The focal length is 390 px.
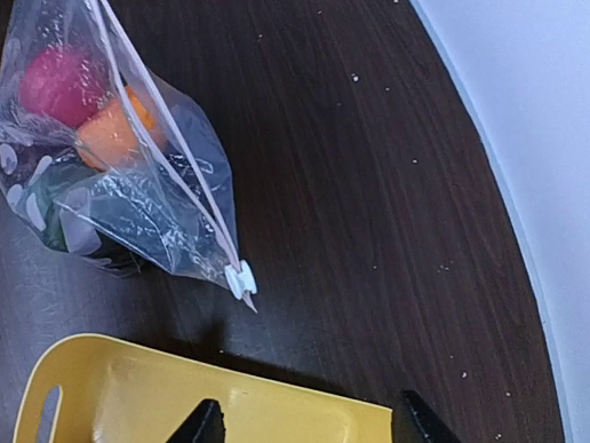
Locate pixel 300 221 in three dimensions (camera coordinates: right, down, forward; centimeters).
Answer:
(0.6, 0.0, 42.5)

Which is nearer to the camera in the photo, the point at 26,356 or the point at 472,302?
the point at 26,356

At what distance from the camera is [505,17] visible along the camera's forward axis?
0.445 meters

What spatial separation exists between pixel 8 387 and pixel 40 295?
4.20 inches

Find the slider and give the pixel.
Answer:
(238, 279)

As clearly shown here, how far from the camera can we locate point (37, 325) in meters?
0.325

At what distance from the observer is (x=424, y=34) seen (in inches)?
22.27

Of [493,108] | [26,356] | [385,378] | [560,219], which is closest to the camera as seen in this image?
[26,356]

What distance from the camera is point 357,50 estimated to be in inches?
20.27

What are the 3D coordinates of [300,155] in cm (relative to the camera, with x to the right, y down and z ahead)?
(0.6, -7.7, 44.7)

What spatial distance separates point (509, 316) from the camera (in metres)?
0.462

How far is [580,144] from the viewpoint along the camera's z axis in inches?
15.46

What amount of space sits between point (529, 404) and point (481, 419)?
9.4 cm

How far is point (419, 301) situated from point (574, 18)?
407 mm

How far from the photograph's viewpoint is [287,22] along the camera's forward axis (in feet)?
1.639

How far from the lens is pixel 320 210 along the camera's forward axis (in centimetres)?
43.4

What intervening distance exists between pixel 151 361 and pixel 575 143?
0.552 metres

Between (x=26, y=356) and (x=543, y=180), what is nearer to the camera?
(x=26, y=356)
